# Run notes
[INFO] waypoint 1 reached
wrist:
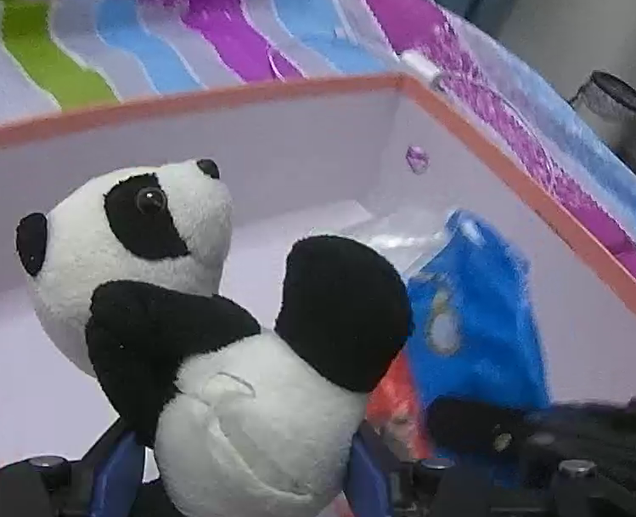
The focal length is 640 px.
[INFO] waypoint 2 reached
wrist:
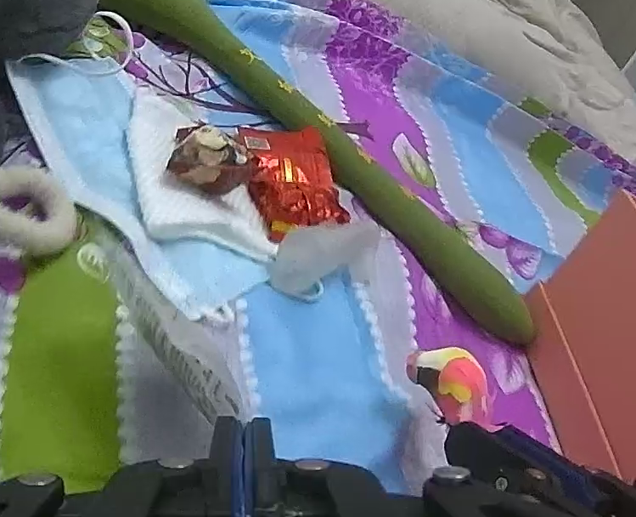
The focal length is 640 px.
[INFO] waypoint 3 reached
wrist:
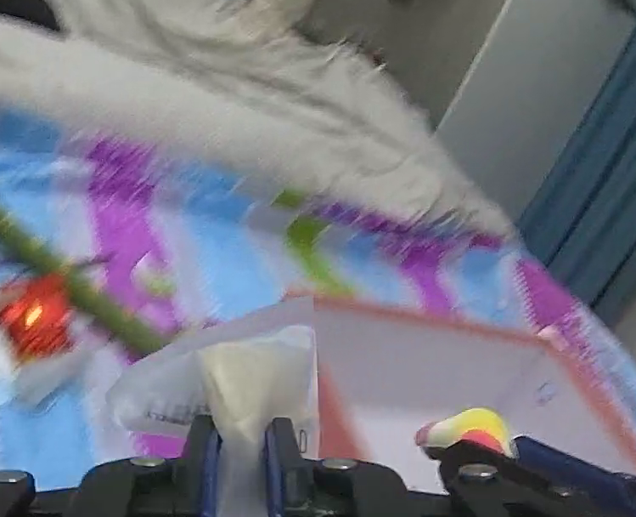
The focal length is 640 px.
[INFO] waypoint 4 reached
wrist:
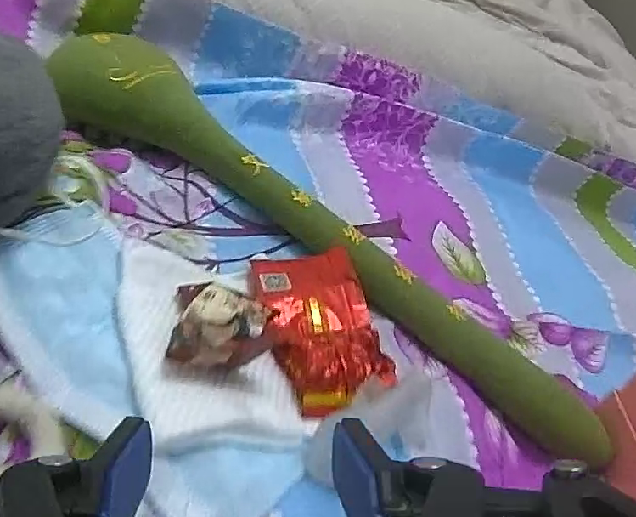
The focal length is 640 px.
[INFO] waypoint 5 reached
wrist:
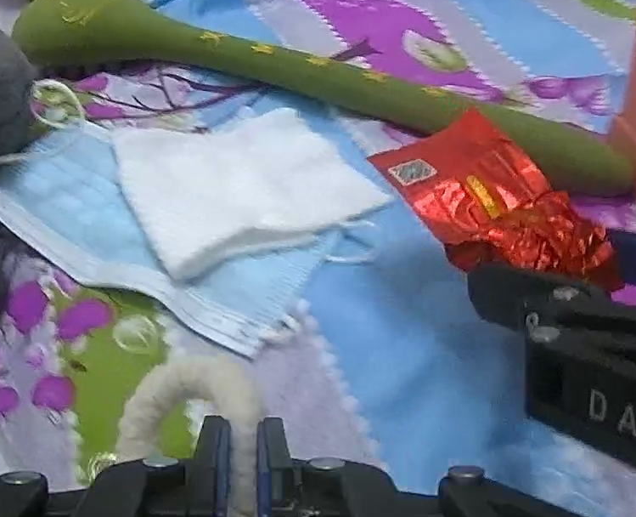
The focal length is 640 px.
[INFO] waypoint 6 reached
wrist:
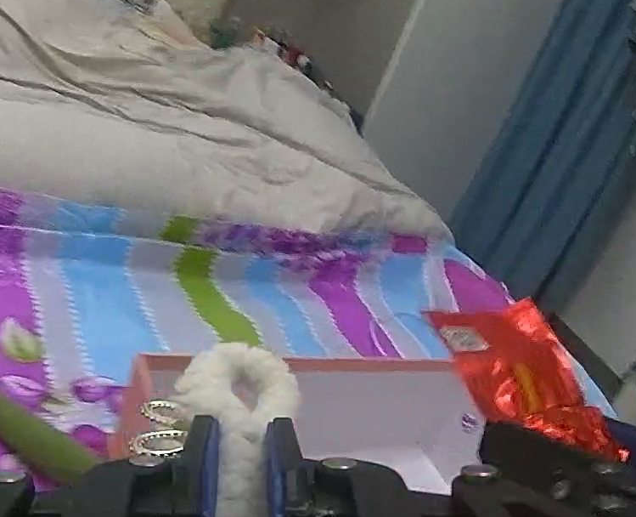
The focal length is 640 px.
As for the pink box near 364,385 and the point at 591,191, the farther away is the point at 591,191.
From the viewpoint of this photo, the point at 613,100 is 88 inches away.
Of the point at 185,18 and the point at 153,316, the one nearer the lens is the point at 153,316.
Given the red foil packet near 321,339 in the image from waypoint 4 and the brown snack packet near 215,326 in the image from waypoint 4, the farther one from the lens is the red foil packet.
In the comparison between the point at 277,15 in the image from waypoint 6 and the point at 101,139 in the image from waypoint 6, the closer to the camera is the point at 101,139 in the image from waypoint 6.
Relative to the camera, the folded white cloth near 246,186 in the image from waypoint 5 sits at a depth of 13 inches.
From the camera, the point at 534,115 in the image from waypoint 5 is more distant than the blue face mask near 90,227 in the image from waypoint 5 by 2 inches.
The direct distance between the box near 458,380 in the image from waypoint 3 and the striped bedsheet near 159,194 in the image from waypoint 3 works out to 16 inches.
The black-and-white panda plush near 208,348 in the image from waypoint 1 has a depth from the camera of 5 inches.
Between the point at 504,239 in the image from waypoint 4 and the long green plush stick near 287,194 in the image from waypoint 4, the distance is 8 inches.
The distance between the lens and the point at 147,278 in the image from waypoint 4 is 12 inches.
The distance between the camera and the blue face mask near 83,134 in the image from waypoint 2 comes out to 13 inches.
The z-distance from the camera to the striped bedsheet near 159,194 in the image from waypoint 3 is 29 inches.
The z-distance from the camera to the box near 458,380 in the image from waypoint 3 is 26 inches.
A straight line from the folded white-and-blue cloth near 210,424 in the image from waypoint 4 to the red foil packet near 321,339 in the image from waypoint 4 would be 3 inches long.
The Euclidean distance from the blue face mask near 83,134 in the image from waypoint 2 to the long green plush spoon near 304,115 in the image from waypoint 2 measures 6 inches.
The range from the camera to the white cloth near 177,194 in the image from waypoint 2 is 13 inches.
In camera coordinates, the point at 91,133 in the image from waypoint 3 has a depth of 28 inches.
